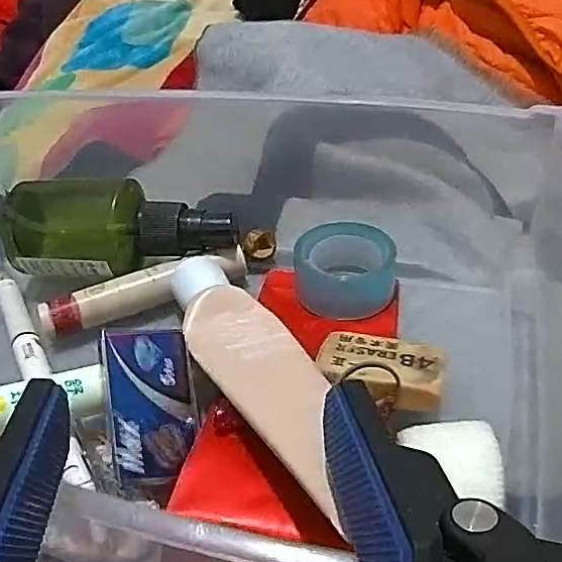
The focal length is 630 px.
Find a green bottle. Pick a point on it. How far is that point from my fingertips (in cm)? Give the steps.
Where the fingertips would meet: at (195, 415), depth ≈ 12.9 cm
Green bottle: at (60, 226), depth ≈ 24.6 cm
Ahead = object depth − fingertip depth = 24.6 − 12.9 = 11.7 cm
Right of the fingertips ≈ -5.3 cm
Down from the fingertips ≈ -4.3 cm
Distance = √(ahead² + right² + down²) = √(11.7² + (-5.3)² + (-4.3)²) = 13.5 cm
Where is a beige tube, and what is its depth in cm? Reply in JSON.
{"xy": [143, 290], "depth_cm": 23.8}
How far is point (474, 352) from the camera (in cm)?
20.5
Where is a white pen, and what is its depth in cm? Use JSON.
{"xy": [31, 358], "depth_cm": 22.3}
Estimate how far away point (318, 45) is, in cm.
37.5
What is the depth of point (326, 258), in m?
0.230
